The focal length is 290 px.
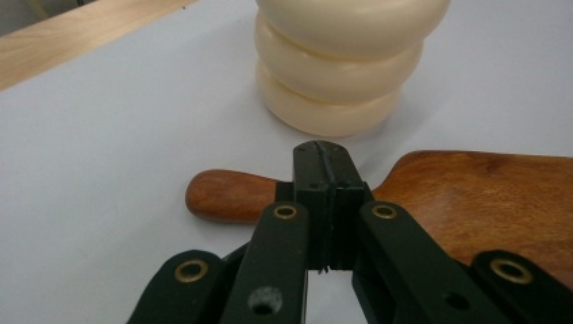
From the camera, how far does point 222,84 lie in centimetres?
22.8

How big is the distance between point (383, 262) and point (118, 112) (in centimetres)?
21.4

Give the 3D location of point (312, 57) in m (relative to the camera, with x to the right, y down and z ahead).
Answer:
(0.014, -0.055, 0.154)

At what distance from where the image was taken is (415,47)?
164mm

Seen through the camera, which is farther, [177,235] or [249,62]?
[249,62]

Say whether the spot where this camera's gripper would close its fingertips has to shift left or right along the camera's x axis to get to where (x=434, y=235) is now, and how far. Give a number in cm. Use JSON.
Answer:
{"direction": "right", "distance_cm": 5.8}

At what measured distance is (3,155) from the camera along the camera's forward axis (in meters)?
0.189

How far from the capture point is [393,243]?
0.063 meters

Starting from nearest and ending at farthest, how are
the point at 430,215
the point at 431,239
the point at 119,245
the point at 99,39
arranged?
the point at 431,239, the point at 430,215, the point at 119,245, the point at 99,39

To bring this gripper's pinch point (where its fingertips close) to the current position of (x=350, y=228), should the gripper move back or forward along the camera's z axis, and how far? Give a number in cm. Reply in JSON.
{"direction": "back", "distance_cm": 2.8}

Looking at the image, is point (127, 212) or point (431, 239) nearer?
point (431, 239)

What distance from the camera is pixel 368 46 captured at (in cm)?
13.9

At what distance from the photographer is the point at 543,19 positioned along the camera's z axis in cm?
29.0

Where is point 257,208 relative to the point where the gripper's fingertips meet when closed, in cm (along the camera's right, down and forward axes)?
(-2.6, 2.3, 4.8)

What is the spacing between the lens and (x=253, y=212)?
0.160 metres

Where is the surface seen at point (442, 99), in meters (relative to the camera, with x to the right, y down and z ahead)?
(0.123, -0.050, 0.230)

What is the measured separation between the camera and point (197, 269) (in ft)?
0.201

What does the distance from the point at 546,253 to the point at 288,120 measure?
14.8cm

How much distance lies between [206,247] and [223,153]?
0.063m

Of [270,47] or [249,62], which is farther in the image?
[249,62]

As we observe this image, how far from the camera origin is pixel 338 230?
8.3 centimetres

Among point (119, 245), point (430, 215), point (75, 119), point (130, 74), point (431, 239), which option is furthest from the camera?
point (130, 74)

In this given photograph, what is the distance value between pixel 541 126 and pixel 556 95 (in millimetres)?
42

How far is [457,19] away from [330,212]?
29.9cm

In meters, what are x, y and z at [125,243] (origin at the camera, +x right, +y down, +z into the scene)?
(-0.091, 0.046, 0.164)

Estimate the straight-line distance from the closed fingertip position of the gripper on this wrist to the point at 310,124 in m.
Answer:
0.084

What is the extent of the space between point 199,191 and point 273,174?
0.159 feet
